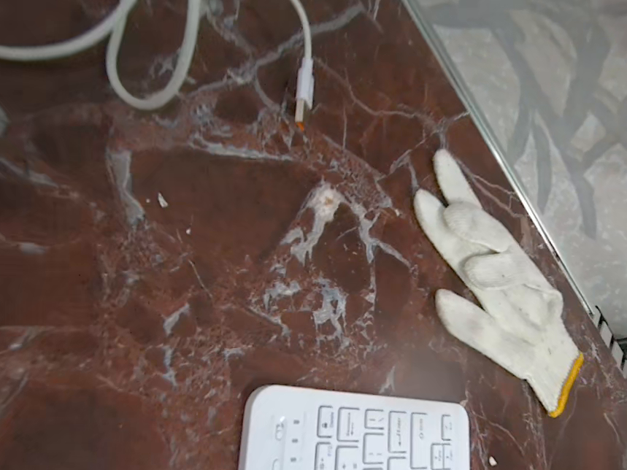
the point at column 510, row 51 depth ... 443 millimetres.
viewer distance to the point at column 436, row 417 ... 287 millimetres.
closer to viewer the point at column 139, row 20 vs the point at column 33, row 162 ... The point at column 33, row 162.
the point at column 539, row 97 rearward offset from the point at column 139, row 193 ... 209 millimetres.
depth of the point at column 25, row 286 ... 207 millimetres.
